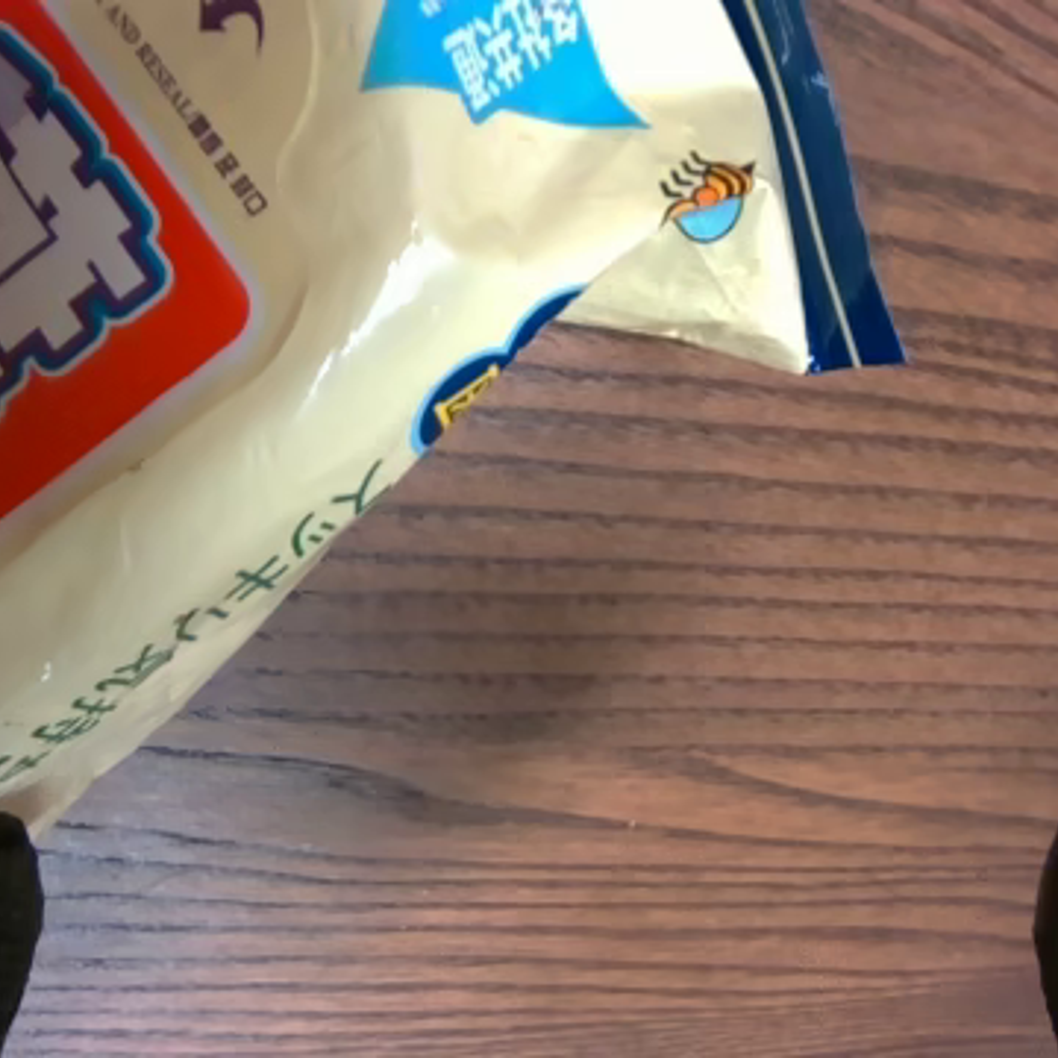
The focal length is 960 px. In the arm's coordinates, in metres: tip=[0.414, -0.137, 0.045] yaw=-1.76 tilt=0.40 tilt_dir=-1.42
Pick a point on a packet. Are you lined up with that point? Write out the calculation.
Packet: at (69, 274)
Spot straight below the gripper: (383, 651)
Error right in the image: about -0.034 m
Error up in the image: about 0.058 m
Image right, in the arm's axes = (cos(yaw), sin(yaw)) = (cos(-1.76), sin(-1.76)) = (-0.188, -0.982)
Image up, in the arm's axes = (-sin(yaw), cos(yaw)) = (0.982, -0.188)
Move = error right * image right + error up * image up = -0.034 * (-0.188, -0.982) + 0.058 * (0.982, -0.188) = (0.063, 0.022) m
Target = tip + move = (0.414, -0.137) + (0.063, 0.022) = (0.477, -0.115) m
Length of the move = sqrt(0.063^2 + 0.022^2) = 0.067 m
Lined up (within 0.02 m)? 0.067 >= 0.02, so no
